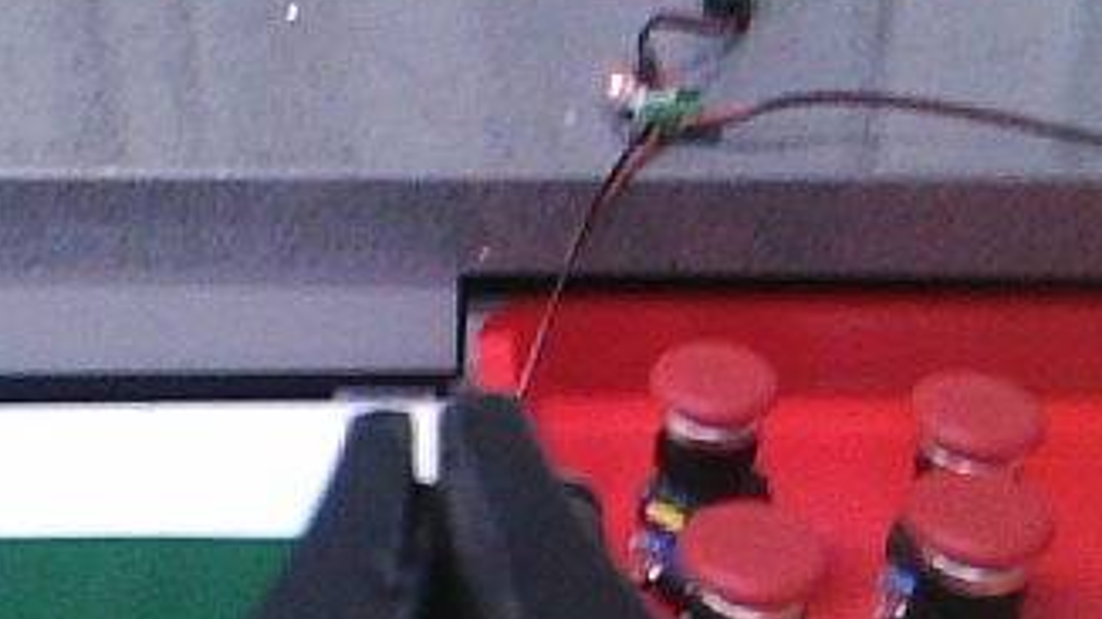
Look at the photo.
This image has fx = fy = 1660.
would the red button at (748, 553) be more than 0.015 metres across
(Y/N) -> Y
